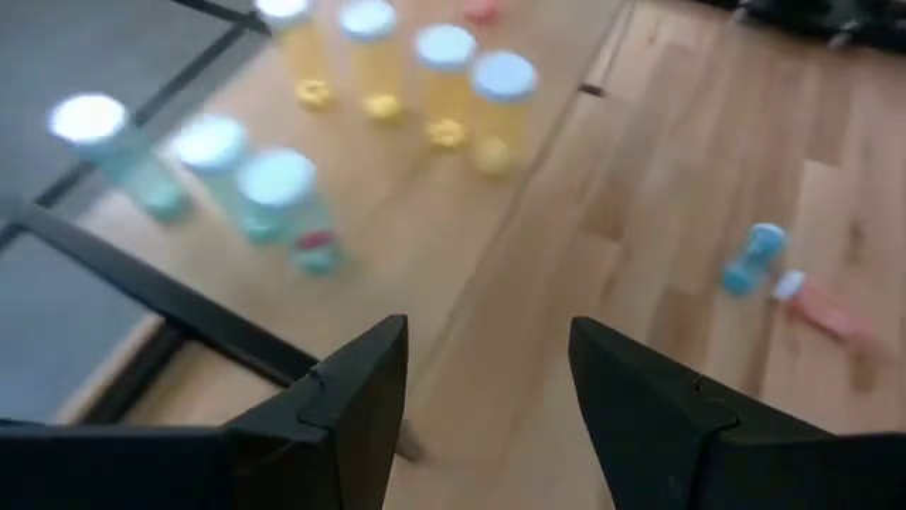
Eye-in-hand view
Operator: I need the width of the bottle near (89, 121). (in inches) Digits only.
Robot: 1
